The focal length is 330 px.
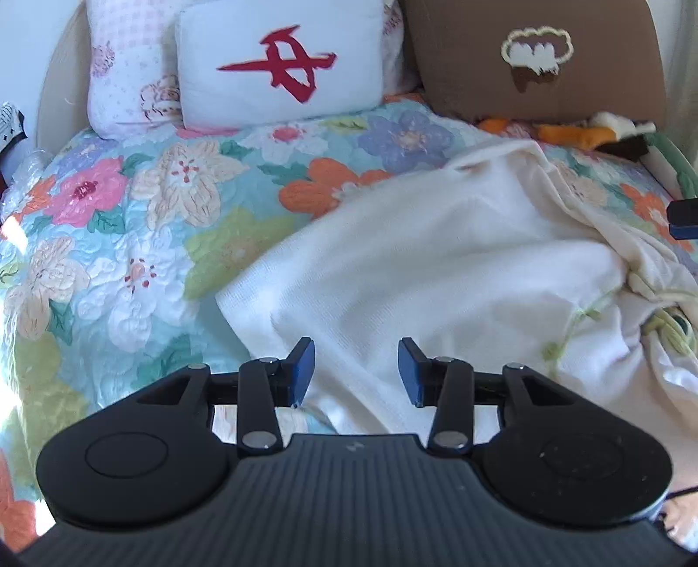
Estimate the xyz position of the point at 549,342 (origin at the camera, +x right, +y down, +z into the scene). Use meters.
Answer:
(0.162, 0.060, 0.228)

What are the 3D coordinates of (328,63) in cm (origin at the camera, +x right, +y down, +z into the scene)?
(-3.5, -30.5, 41.4)

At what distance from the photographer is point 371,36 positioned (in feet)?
1.341

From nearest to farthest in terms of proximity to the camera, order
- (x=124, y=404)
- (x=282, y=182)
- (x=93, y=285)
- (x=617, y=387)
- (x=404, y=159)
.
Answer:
(x=124, y=404)
(x=617, y=387)
(x=93, y=285)
(x=282, y=182)
(x=404, y=159)

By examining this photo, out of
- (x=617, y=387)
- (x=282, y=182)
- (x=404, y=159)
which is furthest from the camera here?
(x=404, y=159)

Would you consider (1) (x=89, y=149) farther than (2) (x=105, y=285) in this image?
Yes

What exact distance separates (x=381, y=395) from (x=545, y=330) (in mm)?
155

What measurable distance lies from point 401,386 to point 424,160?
310 millimetres

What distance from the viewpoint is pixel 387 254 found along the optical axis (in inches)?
11.32

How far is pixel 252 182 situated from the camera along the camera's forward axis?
0.364 m

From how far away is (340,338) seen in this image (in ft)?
0.777

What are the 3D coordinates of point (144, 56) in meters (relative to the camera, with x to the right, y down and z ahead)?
(-0.364, -0.372, 0.390)

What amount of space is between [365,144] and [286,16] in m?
0.236

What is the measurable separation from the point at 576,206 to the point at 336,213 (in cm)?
28.1

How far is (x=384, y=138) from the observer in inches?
17.24

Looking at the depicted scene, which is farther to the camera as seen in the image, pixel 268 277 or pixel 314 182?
pixel 314 182

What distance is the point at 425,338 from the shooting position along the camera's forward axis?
238 millimetres

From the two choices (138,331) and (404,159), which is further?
(404,159)

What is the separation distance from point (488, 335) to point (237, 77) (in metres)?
0.464

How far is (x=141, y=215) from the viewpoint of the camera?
326 mm

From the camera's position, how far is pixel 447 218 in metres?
0.301

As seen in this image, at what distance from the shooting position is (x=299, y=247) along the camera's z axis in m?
0.272

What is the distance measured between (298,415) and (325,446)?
5.99 inches
